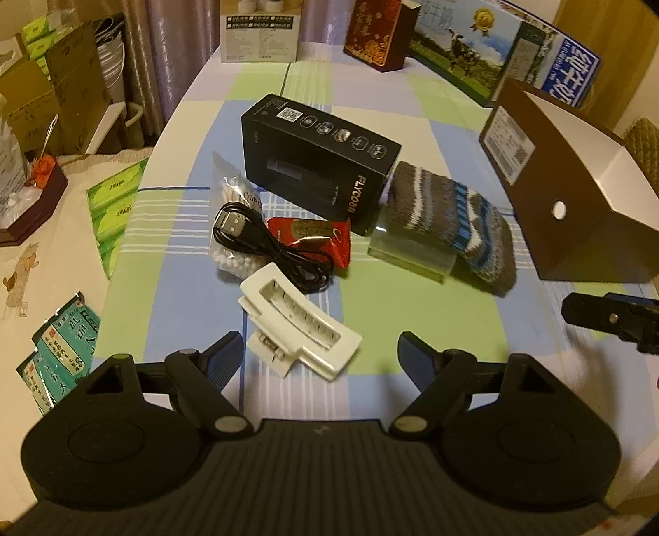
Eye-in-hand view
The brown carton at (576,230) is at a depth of 22 cm.
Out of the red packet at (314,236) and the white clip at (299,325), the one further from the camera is the red packet.
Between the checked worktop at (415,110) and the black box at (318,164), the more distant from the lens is the checked worktop.
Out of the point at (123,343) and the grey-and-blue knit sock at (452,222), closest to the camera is the point at (123,343).
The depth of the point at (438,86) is 49 cm.
